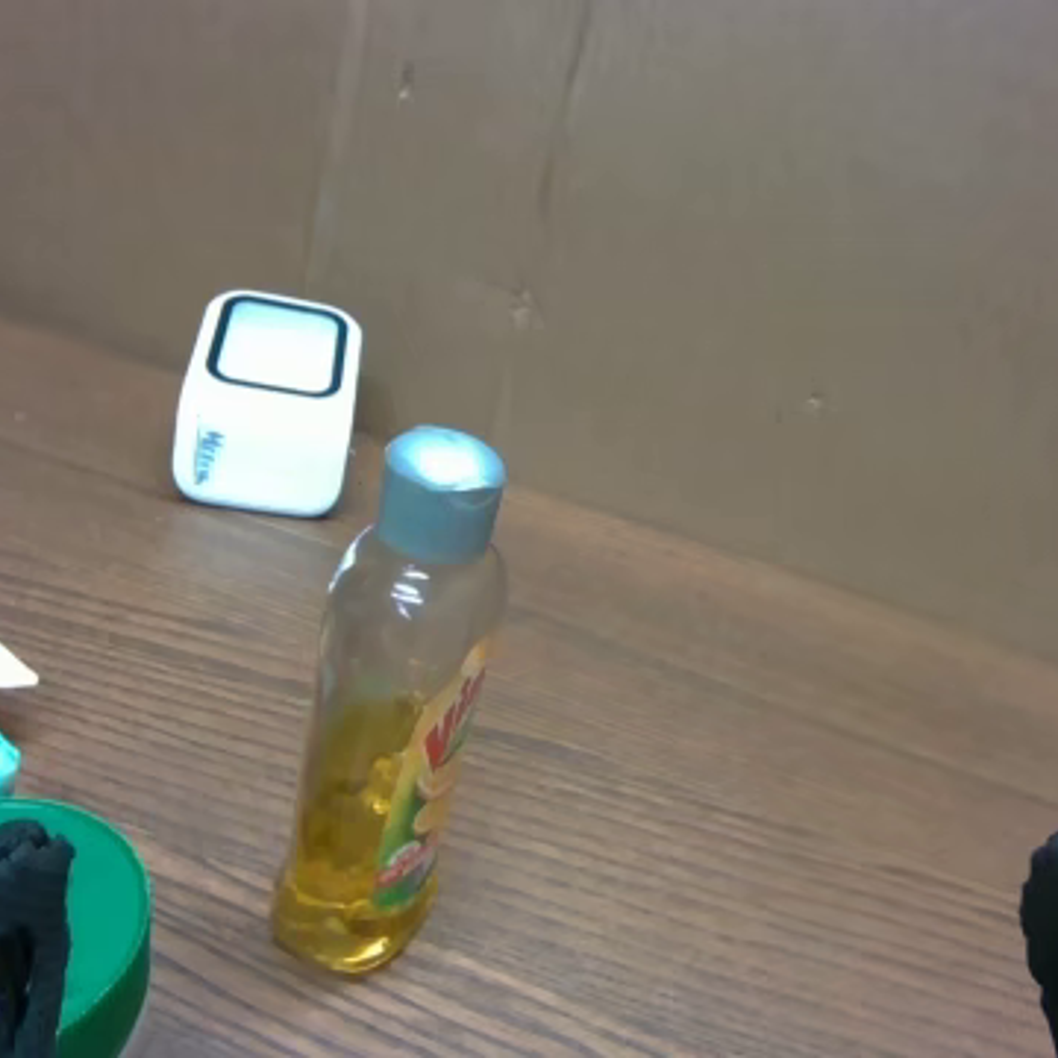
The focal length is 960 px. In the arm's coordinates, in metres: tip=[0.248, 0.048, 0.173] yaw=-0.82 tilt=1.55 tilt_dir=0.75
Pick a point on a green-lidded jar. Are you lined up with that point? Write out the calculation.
Green-lidded jar: pixel (104, 980)
Spot straight below the gripper: below the picture
Error right in the picture ~ -0.066 m
Error up in the picture ~ 0.053 m
Picture right, in the arm's axes = (cos(yaw), sin(yaw)) = (cos(-0.82), sin(-0.82)) = (0.682, -0.731)
Picture up, in the arm's axes = (-sin(yaw), cos(yaw)) = (0.731, 0.682)
Move = error right * picture right + error up * picture up = -0.066 * (0.682, -0.731) + 0.053 * (0.731, 0.682) = (-0.006, 0.084) m
Goal = tip + move = (0.248, 0.048) + (-0.006, 0.084) = (0.242, 0.132) m
Length of the move = sqrt((-0.006)**2 + 0.084**2) = 0.084 m
Lined up (within 0.02 m)? 0.084 >= 0.02, so no
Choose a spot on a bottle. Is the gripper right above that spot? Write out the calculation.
Bottle: pixel (418, 586)
Spot straight below the gripper: below the picture
Error right in the picture ~ -0.026 m
Error up in the picture ~ 0.138 m
Picture right, in the arm's axes = (cos(yaw), sin(yaw)) = (cos(-0.82), sin(-0.82)) = (0.682, -0.731)
Picture up, in the arm's axes = (-sin(yaw), cos(yaw)) = (0.731, 0.682)
Move = error right * picture right + error up * picture up = -0.026 * (0.682, -0.731) + 0.138 * (0.731, 0.682) = (0.083, 0.113) m
Goal = tip + move = (0.248, 0.048) + (0.083, 0.113) = (0.331, 0.161) m
Length of the move = sqrt(0.083**2 + 0.113**2) = 0.140 m
Lined up (within 0.02 m)? 0.140 >= 0.02, so no
